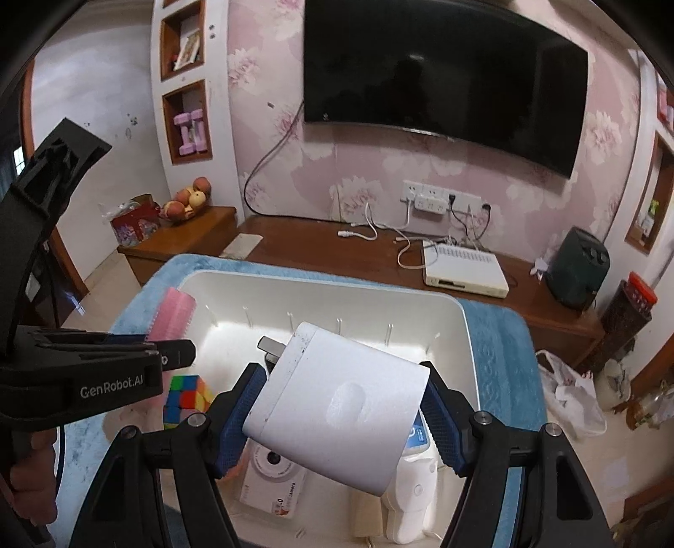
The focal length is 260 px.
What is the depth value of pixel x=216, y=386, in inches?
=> about 10.3 inches
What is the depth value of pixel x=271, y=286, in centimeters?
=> about 27.3 centimeters
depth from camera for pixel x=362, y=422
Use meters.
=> about 0.080 meters
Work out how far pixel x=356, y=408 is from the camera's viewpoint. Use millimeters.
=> about 82 millimeters
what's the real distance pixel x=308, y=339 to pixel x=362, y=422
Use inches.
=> about 1.4 inches
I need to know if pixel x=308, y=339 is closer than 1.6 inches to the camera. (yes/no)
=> no
